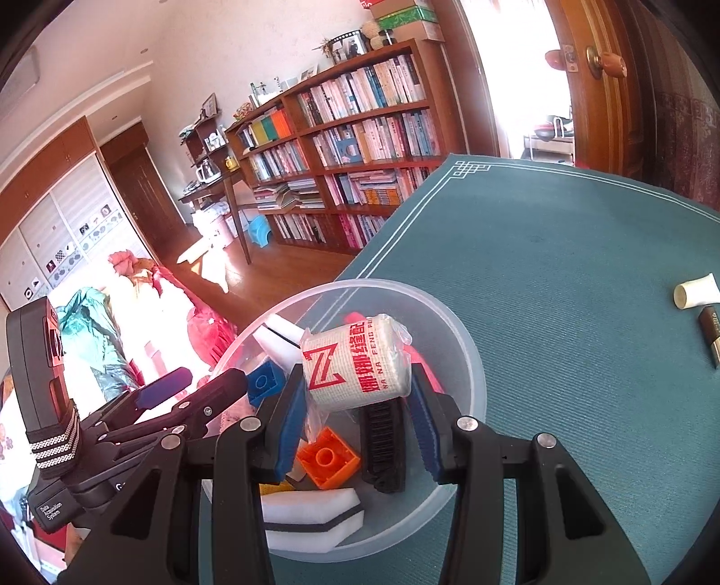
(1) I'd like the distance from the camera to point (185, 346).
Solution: 1043 mm
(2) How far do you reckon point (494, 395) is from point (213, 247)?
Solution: 3175 mm
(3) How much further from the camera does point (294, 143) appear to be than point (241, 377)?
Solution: 1288 mm
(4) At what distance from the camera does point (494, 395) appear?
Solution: 166 mm
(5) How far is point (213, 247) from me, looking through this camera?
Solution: 2778 mm
